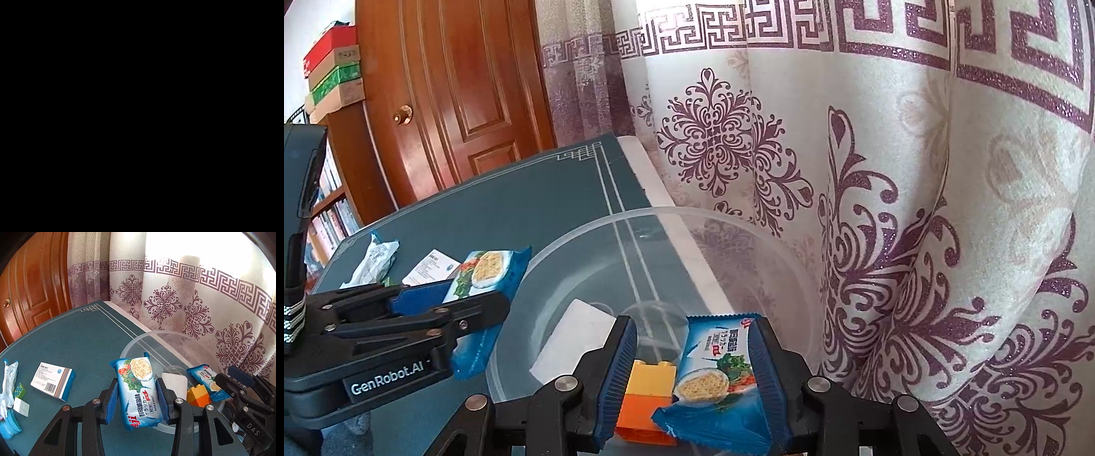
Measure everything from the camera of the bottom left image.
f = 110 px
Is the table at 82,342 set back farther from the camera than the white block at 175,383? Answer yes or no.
yes
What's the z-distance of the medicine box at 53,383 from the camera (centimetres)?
14.3 cm
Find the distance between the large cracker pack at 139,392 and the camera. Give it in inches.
4.0 in
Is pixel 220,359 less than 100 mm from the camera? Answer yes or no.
no
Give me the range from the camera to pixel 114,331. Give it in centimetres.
28.9 cm
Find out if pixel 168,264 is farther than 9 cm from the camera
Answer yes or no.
yes
